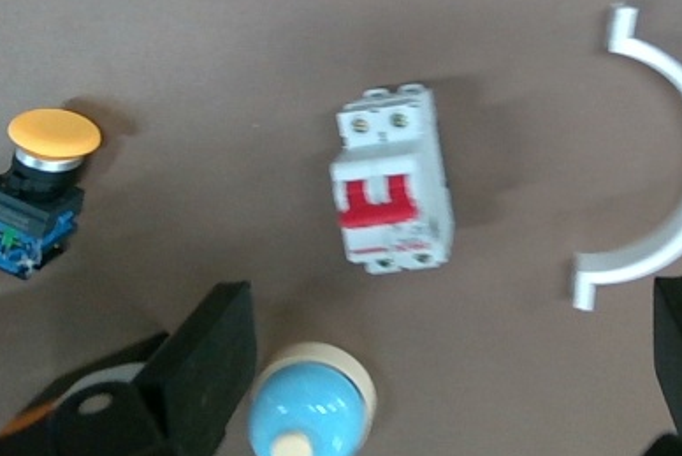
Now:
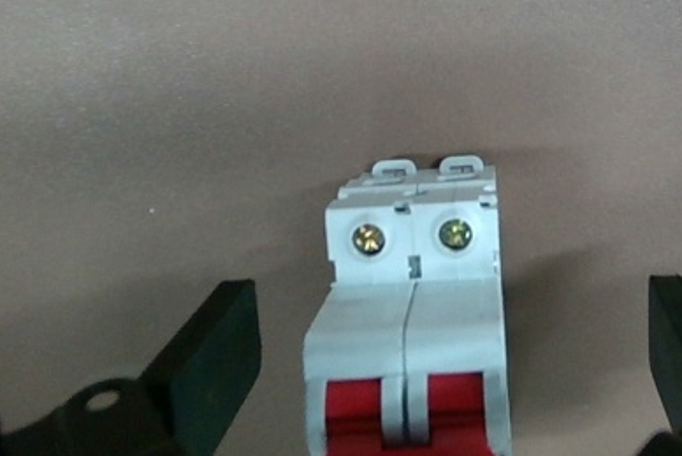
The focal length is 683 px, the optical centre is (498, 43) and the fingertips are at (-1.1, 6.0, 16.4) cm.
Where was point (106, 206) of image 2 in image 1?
[234, 120]
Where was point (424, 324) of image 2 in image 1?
[383, 156]
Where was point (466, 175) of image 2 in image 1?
[412, 93]
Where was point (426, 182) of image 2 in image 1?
[390, 98]
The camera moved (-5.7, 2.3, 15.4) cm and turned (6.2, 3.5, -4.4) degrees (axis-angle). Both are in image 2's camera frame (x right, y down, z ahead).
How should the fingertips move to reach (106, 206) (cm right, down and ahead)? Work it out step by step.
Same point in image 1: (234, 120)
Lens distortion: small
Without the rotation = (234, 120) rotated by (-6.2, -3.5, 4.4) degrees = (171, 176)
Disparity in x = 171 - 106 = 65 px
Pixels from centre = 171 - 498 = -327 px
Depth = (focal length * move right - pixels from centre * move ahead) / disparity = (683 * (-5.7) - (-327) * 15.4) / 65 = (-3893.1 - (-5035.8)) / 65 = 1142.7 / 65 = 17.6 cm
Right of the camera ≈ -10.2 cm
Down from the camera ≈ 4.3 cm
From the fingertips = (right, down, depth) - fingertips = (-10.2, 4.3, 17.6) - (-1.1, 6.0, 16.4) = (-9.1, -1.7, 1.2) cm
Between the fingers? no
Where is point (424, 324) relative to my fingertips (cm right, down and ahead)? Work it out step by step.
Same point in image 1: (383, 156)
Lens distortion: small
Without the rotation = (383, 156) rotated by (-6.2, -3.5, 4.4) degrees = (325, 224)
Disparity in y = 224 - 324 = -100 px
Pixels from centre = 224 - 43 = 181 px
Depth = (focal length * move down - pixels from centre * move ahead) / disparity = (683 * 2.3 - 181 * 15.4) / (-100) = (1570.9 - 2787.4) / (-100) = -1216.5 / (-100) = 12.2 cm
Right of the camera = (x - centre x) * depth / focal length = (424 - 498) * 12.2 / 683 = -1.3 cm
Down from the camera = (y - centre y) * depth / focal length = (324 - 43) * 12.2 / 683 = 5.0 cm
From the fingertips = (right, down, depth) - fingertips = (-1.3, 5.0, 12.2) - (-1.1, 6.0, 16.4) = (-0.2, -1.0, -4.2) cm
Between the fingers? maybe
